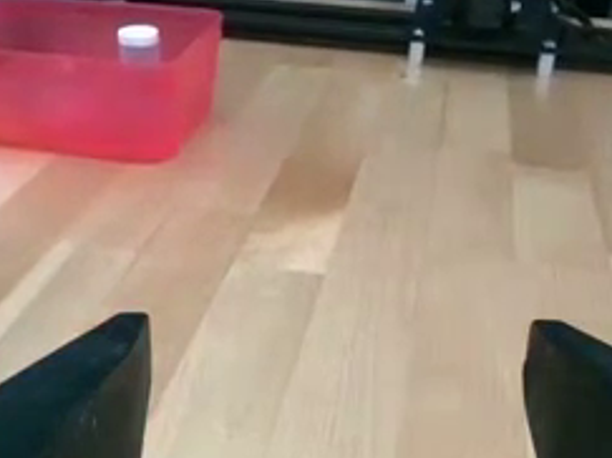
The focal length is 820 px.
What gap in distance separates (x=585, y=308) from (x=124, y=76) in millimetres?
285

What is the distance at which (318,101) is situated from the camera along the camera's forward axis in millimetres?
624

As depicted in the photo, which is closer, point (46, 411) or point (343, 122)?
point (46, 411)

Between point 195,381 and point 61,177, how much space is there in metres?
0.210

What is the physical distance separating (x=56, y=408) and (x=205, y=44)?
1.574ft

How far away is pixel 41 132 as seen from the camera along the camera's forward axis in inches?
20.07

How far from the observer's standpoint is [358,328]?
0.370 meters

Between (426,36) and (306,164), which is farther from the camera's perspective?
(426,36)

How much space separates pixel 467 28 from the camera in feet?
2.338

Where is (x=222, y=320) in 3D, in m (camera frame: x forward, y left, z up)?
(0.370, 0.038, -0.042)

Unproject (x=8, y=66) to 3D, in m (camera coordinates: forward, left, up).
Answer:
(0.488, 0.182, 0.099)

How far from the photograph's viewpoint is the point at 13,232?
0.429 meters

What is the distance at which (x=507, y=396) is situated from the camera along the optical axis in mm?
335

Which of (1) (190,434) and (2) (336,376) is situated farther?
(2) (336,376)

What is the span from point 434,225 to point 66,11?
32.3 cm

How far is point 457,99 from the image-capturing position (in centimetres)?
64.1

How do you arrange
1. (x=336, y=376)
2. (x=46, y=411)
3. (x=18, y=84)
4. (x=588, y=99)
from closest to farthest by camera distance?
(x=46, y=411)
(x=336, y=376)
(x=18, y=84)
(x=588, y=99)

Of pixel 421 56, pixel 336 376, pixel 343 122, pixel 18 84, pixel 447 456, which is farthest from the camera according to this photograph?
pixel 421 56

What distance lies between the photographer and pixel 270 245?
1.419 feet

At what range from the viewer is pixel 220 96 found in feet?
2.034

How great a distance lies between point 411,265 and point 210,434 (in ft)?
0.515

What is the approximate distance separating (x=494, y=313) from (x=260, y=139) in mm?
229

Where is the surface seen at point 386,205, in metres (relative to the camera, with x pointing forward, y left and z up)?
(0.480, -0.046, 0.014)
